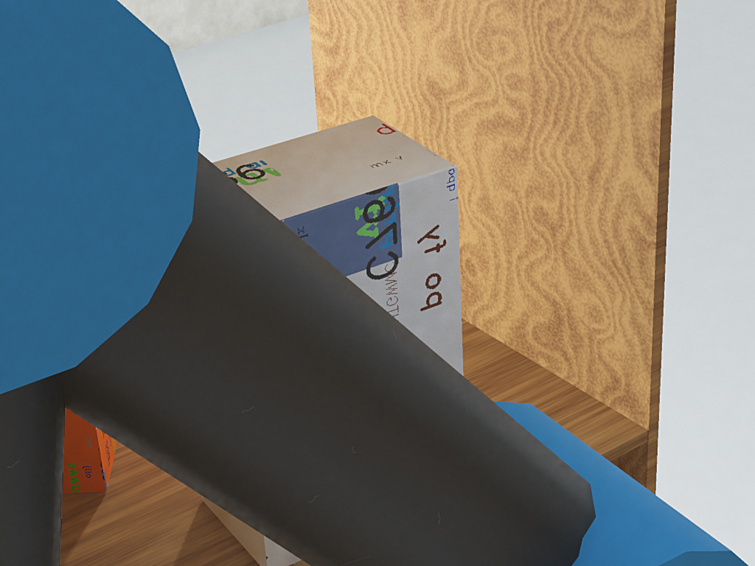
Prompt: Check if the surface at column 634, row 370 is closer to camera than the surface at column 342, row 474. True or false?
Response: false

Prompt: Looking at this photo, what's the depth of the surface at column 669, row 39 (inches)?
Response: 24.5

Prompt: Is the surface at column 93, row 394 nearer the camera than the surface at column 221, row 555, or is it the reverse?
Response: surface at column 93, row 394

